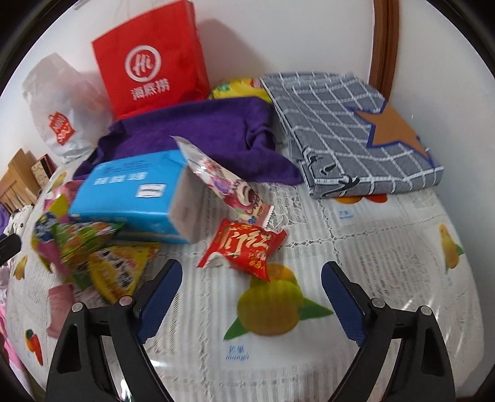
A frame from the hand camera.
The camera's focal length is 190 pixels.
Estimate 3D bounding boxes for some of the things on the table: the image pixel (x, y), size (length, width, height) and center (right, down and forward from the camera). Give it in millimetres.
- red candy packet: [248, 247], [65, 44, 24], [-4, 41, 158] mm

